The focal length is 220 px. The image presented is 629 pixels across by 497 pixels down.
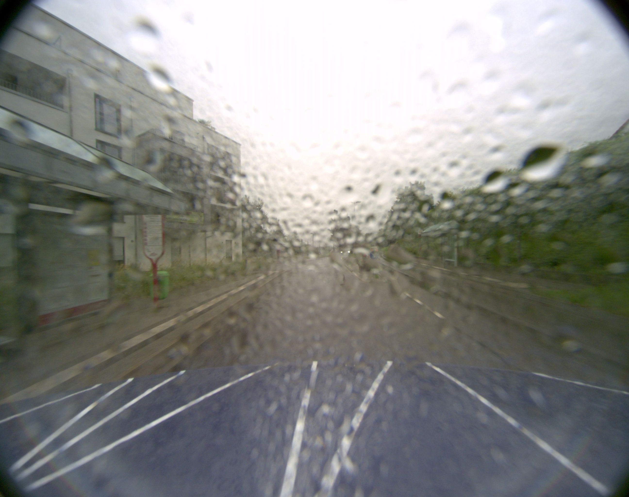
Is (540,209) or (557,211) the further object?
(540,209)

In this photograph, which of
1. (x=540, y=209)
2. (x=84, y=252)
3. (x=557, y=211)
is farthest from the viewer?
(x=540, y=209)

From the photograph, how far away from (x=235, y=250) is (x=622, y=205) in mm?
25707

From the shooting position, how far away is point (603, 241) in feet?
25.0

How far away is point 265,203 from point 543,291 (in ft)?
122

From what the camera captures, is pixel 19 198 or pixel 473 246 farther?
pixel 473 246

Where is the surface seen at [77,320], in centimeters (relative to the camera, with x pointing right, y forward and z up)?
(-424, 393, -123)

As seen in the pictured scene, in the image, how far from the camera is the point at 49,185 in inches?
90.6

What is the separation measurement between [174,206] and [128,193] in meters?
0.96

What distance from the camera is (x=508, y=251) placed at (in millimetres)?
11810

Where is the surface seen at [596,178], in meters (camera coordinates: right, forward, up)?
(11.22, 8.84, 2.91)

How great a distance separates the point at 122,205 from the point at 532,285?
39.2 feet

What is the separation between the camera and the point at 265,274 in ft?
45.2

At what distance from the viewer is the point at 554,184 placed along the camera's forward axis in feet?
35.0

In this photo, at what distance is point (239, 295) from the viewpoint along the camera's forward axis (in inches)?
304

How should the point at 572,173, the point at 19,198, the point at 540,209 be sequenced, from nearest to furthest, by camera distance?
the point at 19,198 → the point at 572,173 → the point at 540,209

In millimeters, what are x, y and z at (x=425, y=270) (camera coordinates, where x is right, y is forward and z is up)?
(7506, 15143, -1334)

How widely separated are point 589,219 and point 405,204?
4111 cm

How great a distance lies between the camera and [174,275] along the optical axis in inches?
403

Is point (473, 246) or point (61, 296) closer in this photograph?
point (61, 296)

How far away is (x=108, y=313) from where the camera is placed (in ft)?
14.7

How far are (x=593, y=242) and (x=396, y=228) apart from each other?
176 ft

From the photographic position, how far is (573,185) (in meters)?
9.84
